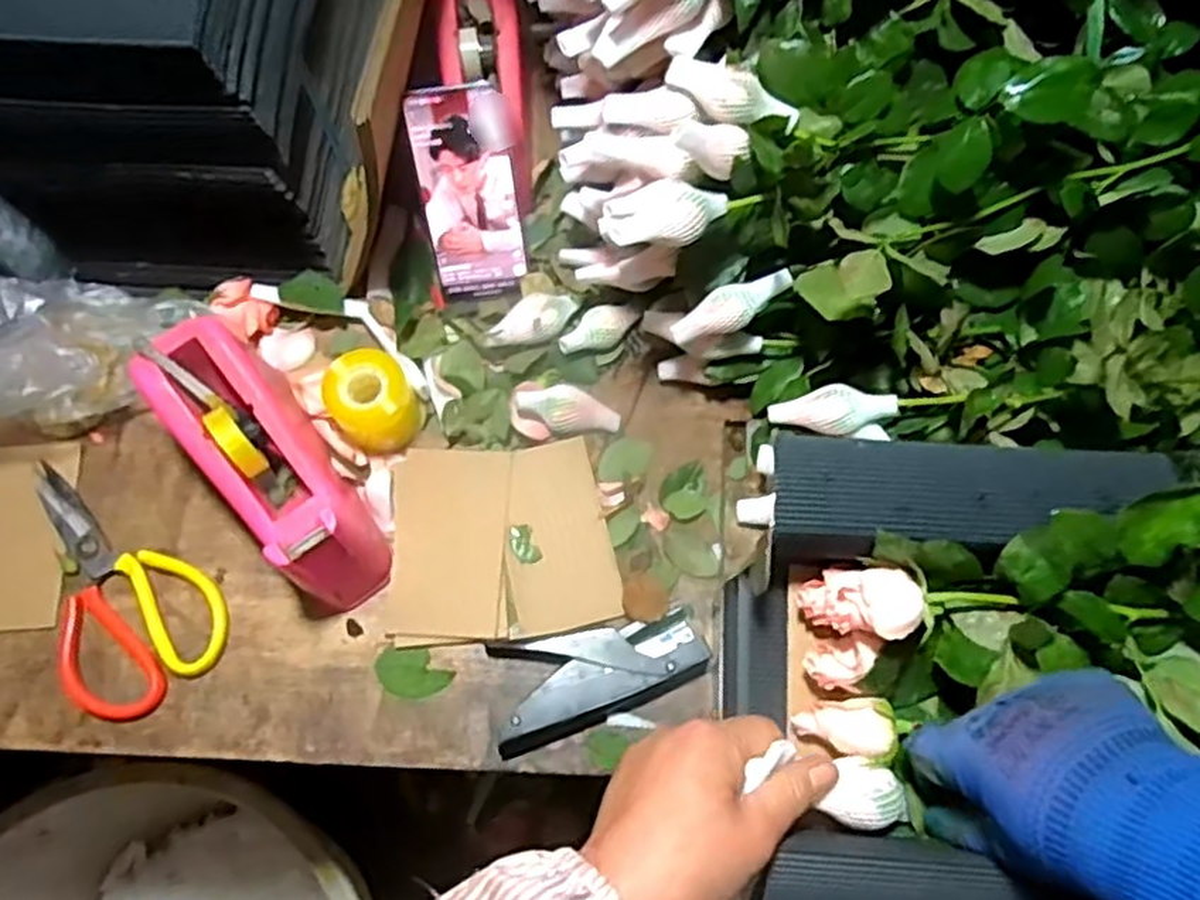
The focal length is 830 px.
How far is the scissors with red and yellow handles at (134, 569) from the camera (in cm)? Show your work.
Endpoints: (54, 468), (85, 712)
Physical span ≈ 17.5 cm
Span in the image = √((85 - 54)² + (712 - 468)²) = 246 px
Depth = focal length × physical span / span in the image = 830 × 17.5 / 246 = 59.0 cm
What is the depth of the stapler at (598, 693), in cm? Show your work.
Endpoints: (513, 710), (705, 672)
Physical span ≈ 13.4 cm
Span in the image = √((705 - 513)² + (710 - 672)²) = 196 px
Depth = focal length × physical span / span in the image = 830 × 13.4 / 196 = 56.7 cm
